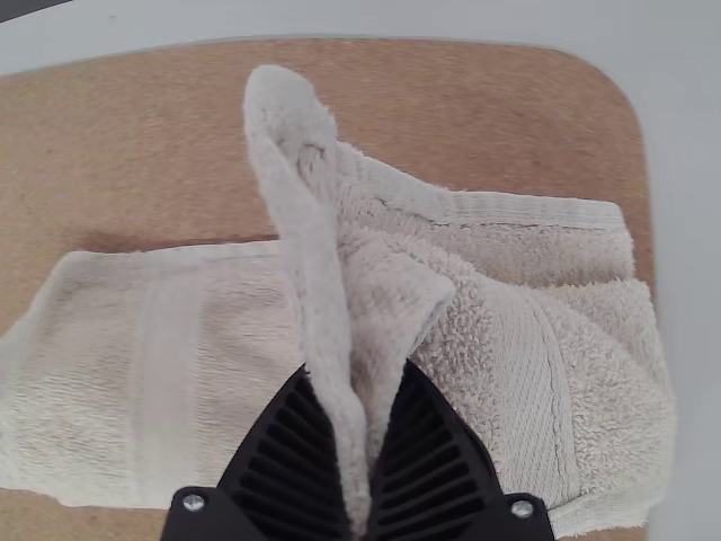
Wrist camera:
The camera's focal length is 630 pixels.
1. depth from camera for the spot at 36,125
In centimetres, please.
27.7 centimetres
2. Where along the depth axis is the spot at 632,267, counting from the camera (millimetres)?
223 millimetres
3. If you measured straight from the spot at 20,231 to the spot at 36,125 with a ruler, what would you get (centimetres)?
6.0 centimetres
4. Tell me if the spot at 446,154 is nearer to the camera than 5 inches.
No
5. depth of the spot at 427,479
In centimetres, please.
10.7 centimetres
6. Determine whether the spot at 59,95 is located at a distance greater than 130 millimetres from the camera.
Yes
